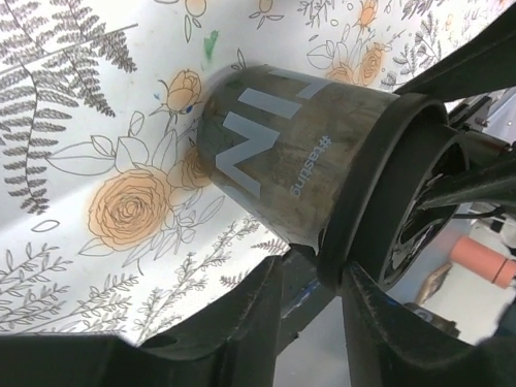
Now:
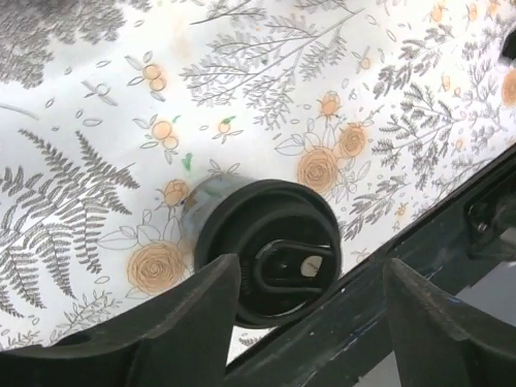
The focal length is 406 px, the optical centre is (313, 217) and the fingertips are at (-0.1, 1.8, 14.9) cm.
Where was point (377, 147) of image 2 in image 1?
[385, 79]
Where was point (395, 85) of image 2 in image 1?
[419, 8]
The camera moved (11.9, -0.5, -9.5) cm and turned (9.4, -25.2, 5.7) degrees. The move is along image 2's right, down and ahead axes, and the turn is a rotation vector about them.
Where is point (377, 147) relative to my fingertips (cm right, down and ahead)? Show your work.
In image 1: (385, 79)
Lens distortion: small
With the camera's turn undone = (385, 79) rotated by (-9.4, 25.2, -5.7) degrees = (576, 115)
Disparity in x = 576 - 377 = 199 px
Pixels from centre = 576 - 313 = 263 px
Depth = (focal length * move right - pixels from centre * move ahead) / disparity = (406 * 11.9 - 263 * (-9.5)) / 199 = (4831.4 - (-2498.5)) / 199 = 7329.9 / 199 = 36.8 cm
Right of the camera = (x - centre x) * depth / focal length = (377 - 313) * 36.8 / 406 = 5.8 cm
Down from the camera = (y - centre y) * depth / focal length = (147 - 217) * 36.8 / 406 = -6.3 cm
Offset = (right, down, depth) - fingertips = (5.8, -6.3, 36.8) - (-0.1, 1.8, 14.9) = (5.9, -8.1, 21.9) cm
Between the fingers? no
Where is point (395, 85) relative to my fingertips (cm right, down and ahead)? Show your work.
In image 1: (419, 8)
Lens distortion: small
With the camera's turn undone = (419, 8) rotated by (-9.4, 25.2, -5.7) degrees = (607, 30)
Disparity in x = 607 - 395 = 212 px
Pixels from centre = 607 - 313 = 294 px
Depth = (focal length * move right - pixels from centre * move ahead) / disparity = (406 * 11.9 - 294 * (-9.5)) / 212 = (4831.4 - (-2793)) / 212 = 7624.4 / 212 = 36.0 cm
Right of the camera = (x - centre x) * depth / focal length = (395 - 313) * 36.0 / 406 = 7.3 cm
Down from the camera = (y - centre y) * depth / focal length = (85 - 217) * 36.0 / 406 = -11.7 cm
Offset = (right, down, depth) - fingertips = (7.3, -11.7, 36.0) - (-0.1, 1.8, 14.9) = (7.4, -13.5, 21.1) cm
Between the fingers? no
